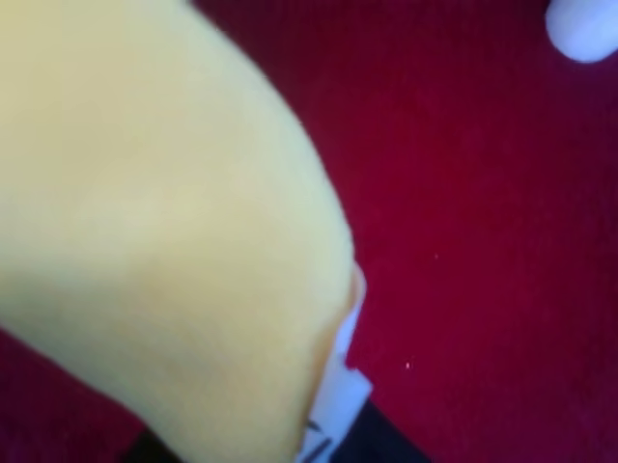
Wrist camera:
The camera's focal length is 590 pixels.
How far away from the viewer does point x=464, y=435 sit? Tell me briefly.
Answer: 32.5 cm.
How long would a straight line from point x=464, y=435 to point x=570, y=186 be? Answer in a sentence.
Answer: That's roughly 15.3 cm.
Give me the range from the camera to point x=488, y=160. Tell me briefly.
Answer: 33.9 cm.
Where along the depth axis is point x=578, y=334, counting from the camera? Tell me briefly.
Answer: About 33.6 cm.
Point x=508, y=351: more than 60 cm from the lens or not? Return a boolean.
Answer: false
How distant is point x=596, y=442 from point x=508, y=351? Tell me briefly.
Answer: ~7.0 cm
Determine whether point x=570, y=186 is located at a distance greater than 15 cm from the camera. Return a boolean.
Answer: true
